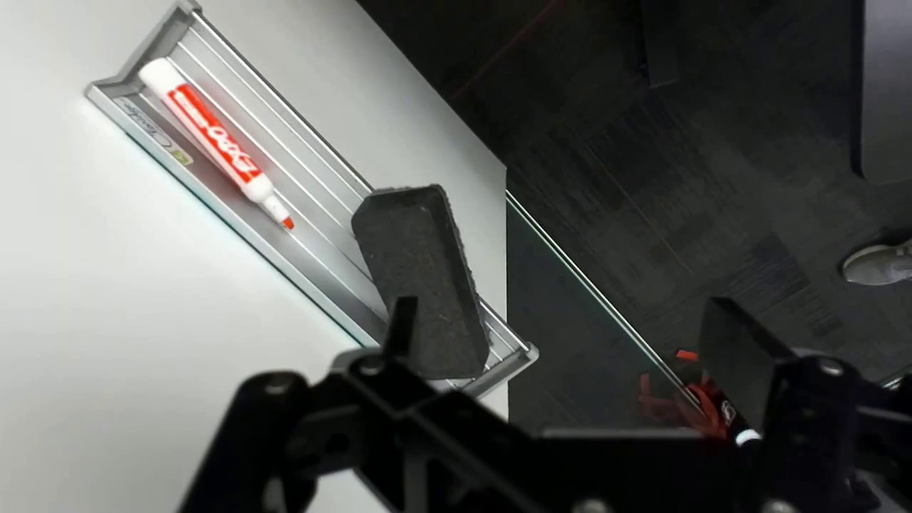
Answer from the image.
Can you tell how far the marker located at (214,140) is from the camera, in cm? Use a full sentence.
Measured from the camera, the marker located at (214,140) is 30.5 centimeters away.
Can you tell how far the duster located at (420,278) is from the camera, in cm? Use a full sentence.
Measured from the camera, the duster located at (420,278) is 30.6 centimeters away.
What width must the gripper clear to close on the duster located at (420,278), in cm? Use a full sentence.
To fit around the duster located at (420,278), the fingers should spread 5.6 centimeters.
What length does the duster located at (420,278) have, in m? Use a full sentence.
At its longest, the duster located at (420,278) measures roughly 0.127 meters.
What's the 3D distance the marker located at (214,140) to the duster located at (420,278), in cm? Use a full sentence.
Between the marker located at (214,140) and the duster located at (420,278), the distance is 14.5 centimeters.
